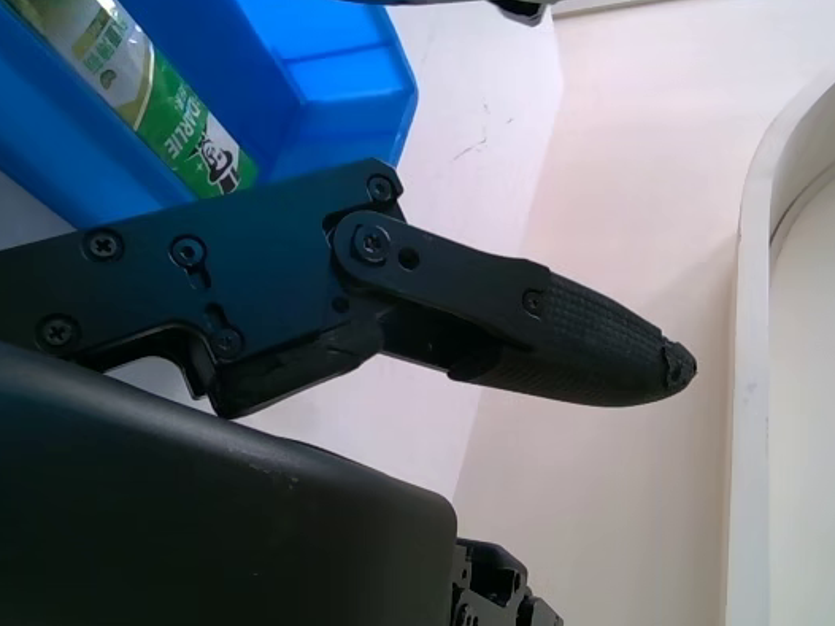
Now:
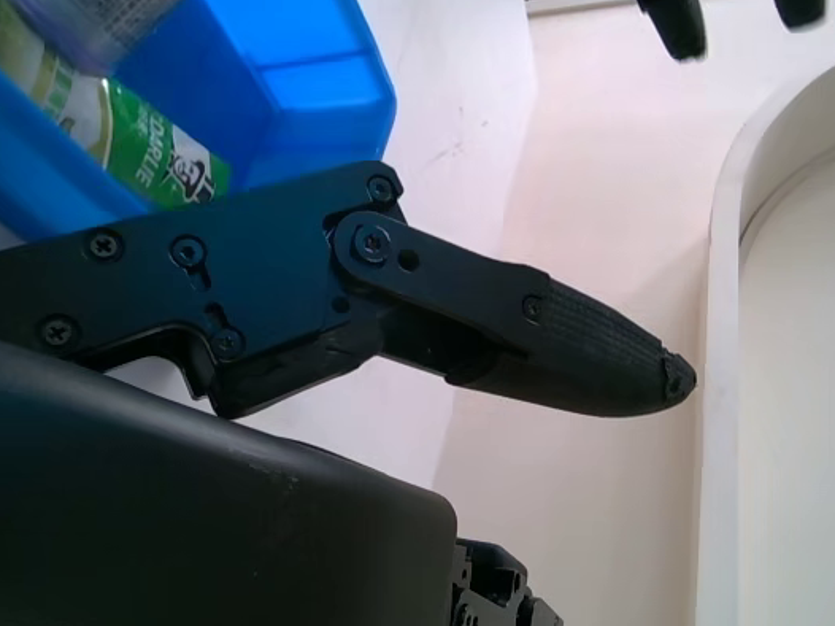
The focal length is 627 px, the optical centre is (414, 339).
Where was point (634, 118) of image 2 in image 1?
[661, 116]
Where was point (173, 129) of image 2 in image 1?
[208, 114]
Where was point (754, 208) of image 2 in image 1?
[786, 205]
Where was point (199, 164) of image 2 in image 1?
[227, 153]
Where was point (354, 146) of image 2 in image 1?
[375, 139]
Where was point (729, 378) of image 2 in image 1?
[759, 375]
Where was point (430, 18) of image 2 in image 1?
[454, 16]
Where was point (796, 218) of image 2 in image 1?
[829, 214]
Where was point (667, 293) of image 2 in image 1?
[696, 291]
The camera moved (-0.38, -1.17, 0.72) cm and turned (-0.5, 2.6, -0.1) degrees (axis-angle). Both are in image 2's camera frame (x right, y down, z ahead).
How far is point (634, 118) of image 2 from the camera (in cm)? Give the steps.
In image 1: (661, 116)
Lens distortion: small
Without the rotation = (661, 116) rotated by (0.5, -2.6, 0.1) degrees = (630, 114)
Disparity in x = 630 - 634 = -4 px, too small to triangulate
Depth by eye ≈ 120.0 cm
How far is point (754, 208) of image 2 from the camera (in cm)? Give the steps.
In image 1: (786, 205)
Lens distortion: small
Without the rotation = (786, 205) rotated by (0.5, -2.6, 0.1) degrees = (749, 203)
Disparity in x = 749 - 754 = -5 px, too small to triangulate
Depth by eye ≈ 107.6 cm
